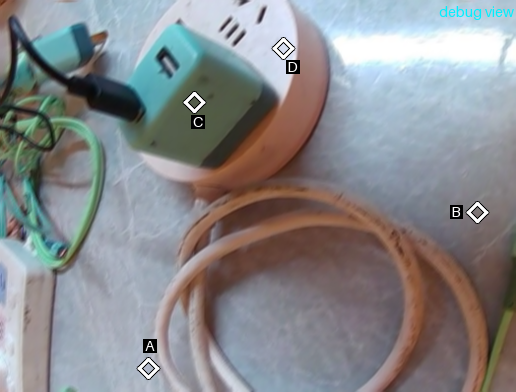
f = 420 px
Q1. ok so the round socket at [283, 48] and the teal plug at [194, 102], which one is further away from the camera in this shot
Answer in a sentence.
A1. The round socket is the farther one.

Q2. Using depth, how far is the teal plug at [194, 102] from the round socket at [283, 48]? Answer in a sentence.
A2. It's about 49 millimeters.

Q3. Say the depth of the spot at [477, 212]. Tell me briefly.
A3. Looks like 135 millimeters.

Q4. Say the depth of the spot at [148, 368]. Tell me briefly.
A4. About 217 millimeters from the camera.

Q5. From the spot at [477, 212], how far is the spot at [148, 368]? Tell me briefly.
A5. About 189 millimeters, straight-line.

